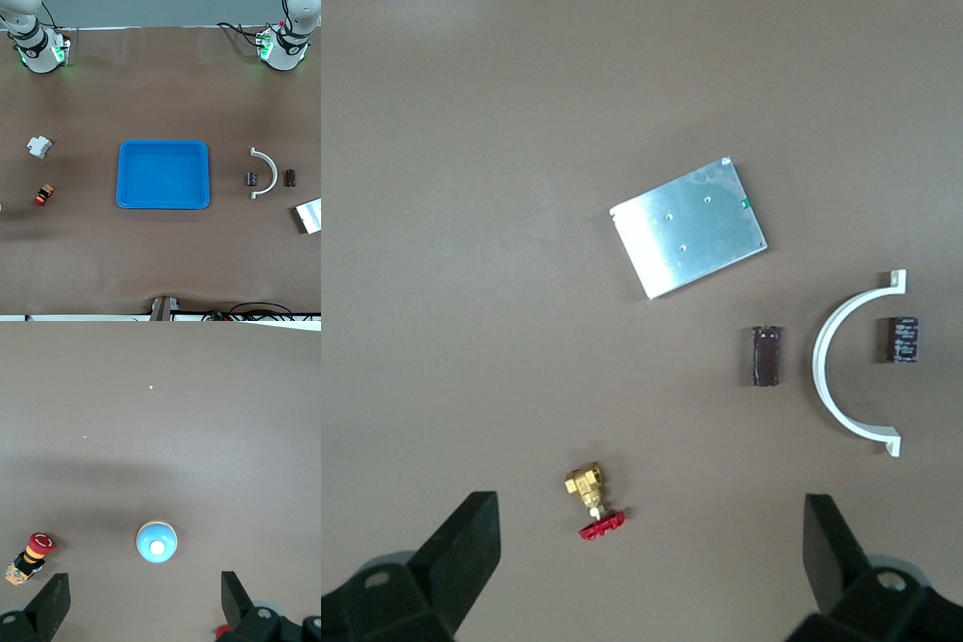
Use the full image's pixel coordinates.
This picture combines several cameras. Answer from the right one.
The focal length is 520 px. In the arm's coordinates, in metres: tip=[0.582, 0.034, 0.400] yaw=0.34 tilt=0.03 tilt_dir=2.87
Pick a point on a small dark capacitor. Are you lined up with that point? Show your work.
Small dark capacitor: at (903, 338)
Where the gripper would land: (682, 356)
Offset right in the picture ≈ 0.230 m
Offset up in the picture ≈ 0.018 m
Picture right, in the arm's axes = (cos(yaw), sin(yaw)) = (cos(0.34), sin(0.34)) = (0.943, 0.333)
Picture up, in the arm's axes = (-sin(yaw), cos(yaw)) = (-0.333, 0.943)
Move = offset right × picture right + offset up × picture up = 0.230 × (0.943, 0.333) + 0.018 × (-0.333, 0.943) = (0.211, 0.094) m
Target = tip + move = (0.582, 0.034) + (0.211, 0.094) = (0.793, 0.128) m
Length of the move = √(0.211² + 0.094²) = 0.231 m
Lined up (within 0.02 m)? 0.231 ≥ 0.02, so no
